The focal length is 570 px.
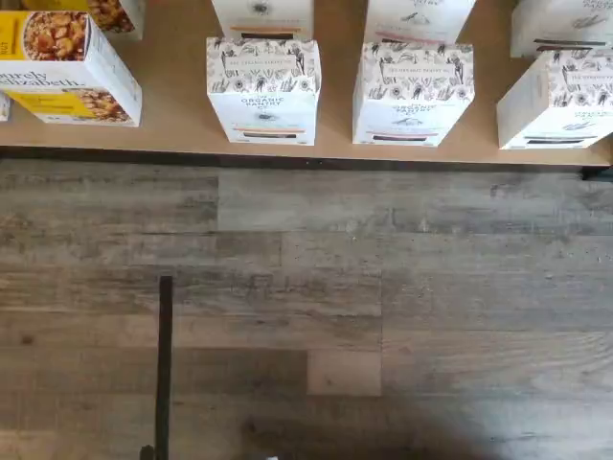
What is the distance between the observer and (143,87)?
0.82 m

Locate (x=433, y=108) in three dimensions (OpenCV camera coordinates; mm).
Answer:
(135, -149, 656)

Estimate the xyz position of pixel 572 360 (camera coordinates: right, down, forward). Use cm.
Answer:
(37.3, 17.4, 84.2)

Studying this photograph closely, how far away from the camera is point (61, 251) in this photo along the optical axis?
0.86 m

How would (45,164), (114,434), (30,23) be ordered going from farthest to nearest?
1. (45,164)
2. (114,434)
3. (30,23)

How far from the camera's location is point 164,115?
2.669 ft

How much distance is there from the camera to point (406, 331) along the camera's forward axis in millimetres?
844

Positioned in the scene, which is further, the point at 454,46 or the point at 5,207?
the point at 5,207

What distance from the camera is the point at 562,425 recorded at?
83.0 cm

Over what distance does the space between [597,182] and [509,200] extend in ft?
0.45

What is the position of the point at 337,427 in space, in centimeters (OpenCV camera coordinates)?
(3.3, 26.6, 82.5)

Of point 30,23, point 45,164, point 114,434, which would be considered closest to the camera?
point 30,23

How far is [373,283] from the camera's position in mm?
855

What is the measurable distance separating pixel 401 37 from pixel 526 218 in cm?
32.7

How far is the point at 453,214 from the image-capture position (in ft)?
2.86

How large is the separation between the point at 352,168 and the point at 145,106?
0.31 meters

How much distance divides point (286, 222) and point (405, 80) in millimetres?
312

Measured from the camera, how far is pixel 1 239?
2.830 feet

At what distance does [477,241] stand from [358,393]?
284mm

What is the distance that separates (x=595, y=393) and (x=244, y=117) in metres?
0.63

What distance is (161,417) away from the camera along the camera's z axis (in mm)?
828

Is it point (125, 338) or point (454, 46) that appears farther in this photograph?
point (125, 338)
